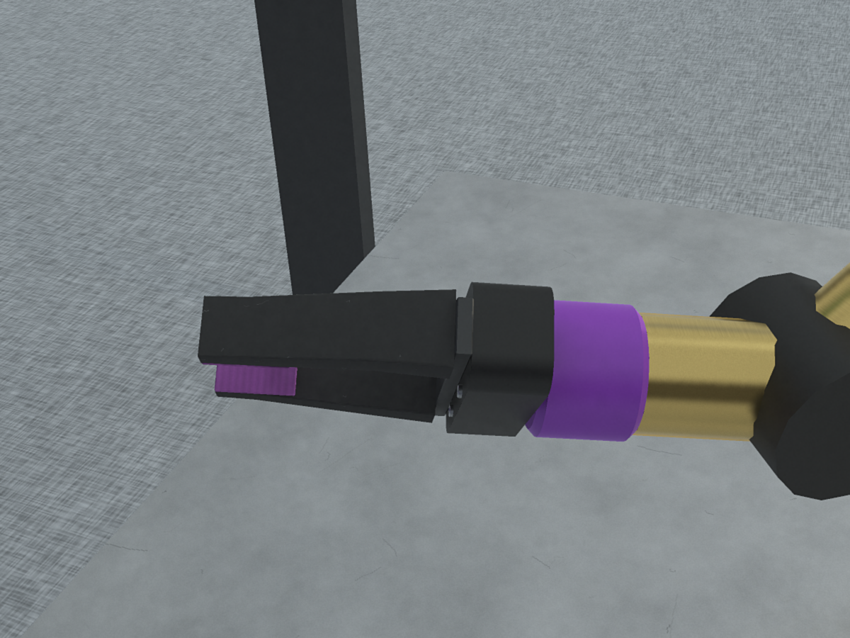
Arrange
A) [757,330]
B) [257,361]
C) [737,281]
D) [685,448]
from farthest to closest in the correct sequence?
[737,281], [685,448], [757,330], [257,361]

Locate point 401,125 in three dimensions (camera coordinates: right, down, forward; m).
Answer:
(-0.063, -0.511, 2.846)

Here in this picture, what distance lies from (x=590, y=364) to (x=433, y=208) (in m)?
0.66

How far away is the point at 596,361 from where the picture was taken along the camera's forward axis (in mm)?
399

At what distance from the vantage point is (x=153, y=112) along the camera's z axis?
299.2 cm

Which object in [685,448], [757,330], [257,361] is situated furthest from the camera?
[685,448]

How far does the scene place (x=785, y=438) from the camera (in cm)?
39.5

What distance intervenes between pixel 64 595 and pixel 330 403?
299mm

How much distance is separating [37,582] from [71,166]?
1.44 m

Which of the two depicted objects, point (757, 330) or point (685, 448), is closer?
point (757, 330)

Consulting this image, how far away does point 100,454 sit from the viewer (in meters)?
1.77

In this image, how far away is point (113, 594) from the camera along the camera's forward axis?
25.40 inches

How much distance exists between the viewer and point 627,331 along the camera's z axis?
405 mm

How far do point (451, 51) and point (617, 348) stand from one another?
301.3 cm

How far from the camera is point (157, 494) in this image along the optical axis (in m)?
0.72

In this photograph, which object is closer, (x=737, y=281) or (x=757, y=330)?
(x=757, y=330)

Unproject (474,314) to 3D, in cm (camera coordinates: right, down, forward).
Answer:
(1.7, -0.2, 37.7)

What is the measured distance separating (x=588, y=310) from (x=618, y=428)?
46 mm

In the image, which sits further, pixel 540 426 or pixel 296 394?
pixel 296 394

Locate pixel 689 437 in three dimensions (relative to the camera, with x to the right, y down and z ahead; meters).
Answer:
(0.104, 0.046, 0.424)

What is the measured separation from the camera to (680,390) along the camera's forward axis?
404 millimetres

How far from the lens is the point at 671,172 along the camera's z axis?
2.55 metres

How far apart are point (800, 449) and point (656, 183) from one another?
217.1 cm
